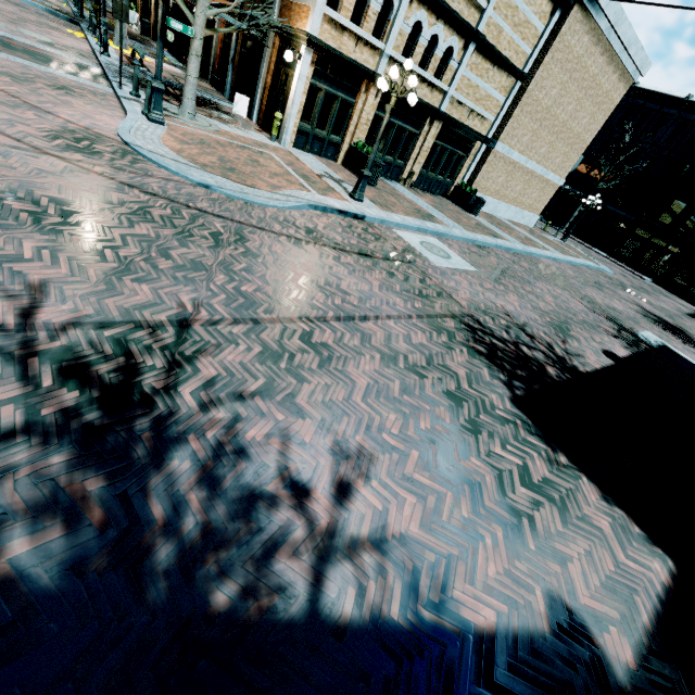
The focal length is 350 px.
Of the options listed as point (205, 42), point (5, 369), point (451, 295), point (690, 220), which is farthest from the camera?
point (690, 220)

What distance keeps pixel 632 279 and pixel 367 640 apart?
33.2m

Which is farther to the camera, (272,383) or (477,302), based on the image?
(477,302)

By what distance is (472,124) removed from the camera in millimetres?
17203

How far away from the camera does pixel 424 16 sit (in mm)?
12758

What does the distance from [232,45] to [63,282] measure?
18.2m

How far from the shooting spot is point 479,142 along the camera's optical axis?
59.8 feet

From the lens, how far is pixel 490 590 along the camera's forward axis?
9.43 ft

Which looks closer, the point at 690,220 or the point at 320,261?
the point at 320,261

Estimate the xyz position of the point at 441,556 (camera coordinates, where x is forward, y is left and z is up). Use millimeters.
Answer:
(2938, -794, -1767)

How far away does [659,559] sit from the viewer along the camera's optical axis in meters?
3.92

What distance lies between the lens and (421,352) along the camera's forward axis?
546 centimetres

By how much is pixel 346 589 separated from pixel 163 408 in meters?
2.06

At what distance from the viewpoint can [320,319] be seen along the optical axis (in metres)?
5.07

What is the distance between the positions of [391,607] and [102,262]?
4699 mm

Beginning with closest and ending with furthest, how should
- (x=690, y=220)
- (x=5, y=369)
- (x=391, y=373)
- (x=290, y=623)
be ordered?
1. (x=290, y=623)
2. (x=5, y=369)
3. (x=391, y=373)
4. (x=690, y=220)

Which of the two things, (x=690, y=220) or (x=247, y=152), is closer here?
(x=247, y=152)

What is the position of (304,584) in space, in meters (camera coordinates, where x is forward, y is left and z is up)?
(2.39, 0.30, -1.63)

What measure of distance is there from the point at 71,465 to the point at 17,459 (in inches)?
11.9

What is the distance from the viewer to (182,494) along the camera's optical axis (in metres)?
2.54

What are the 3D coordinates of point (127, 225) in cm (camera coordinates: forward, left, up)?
(505, 320, 178)

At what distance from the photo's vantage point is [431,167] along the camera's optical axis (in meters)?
18.1

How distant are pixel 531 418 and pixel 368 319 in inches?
113
